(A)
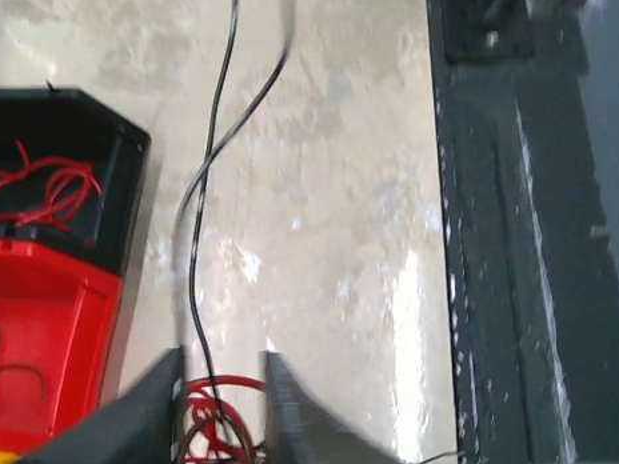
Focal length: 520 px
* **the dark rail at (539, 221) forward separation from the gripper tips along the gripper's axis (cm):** 19.6
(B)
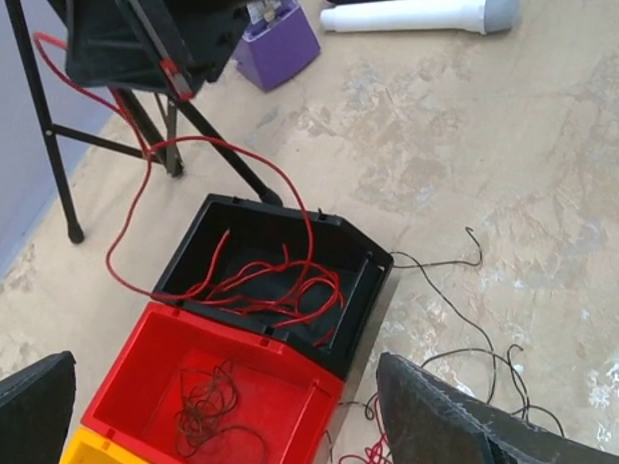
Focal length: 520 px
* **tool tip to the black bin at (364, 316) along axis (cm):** 18.4
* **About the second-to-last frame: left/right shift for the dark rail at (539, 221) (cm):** right by 21.6
